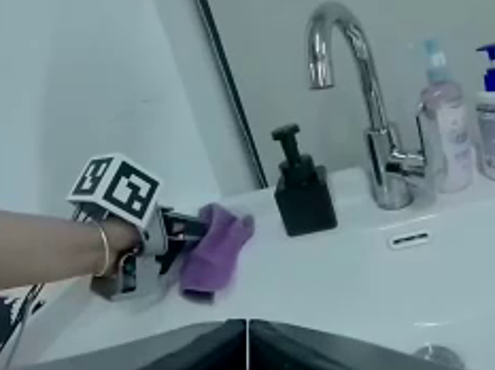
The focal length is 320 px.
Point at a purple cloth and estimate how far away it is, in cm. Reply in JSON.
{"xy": [209, 266], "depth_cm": 40.4}
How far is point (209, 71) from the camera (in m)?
0.605
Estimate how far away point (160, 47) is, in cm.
47.9
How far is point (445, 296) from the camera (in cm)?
29.3
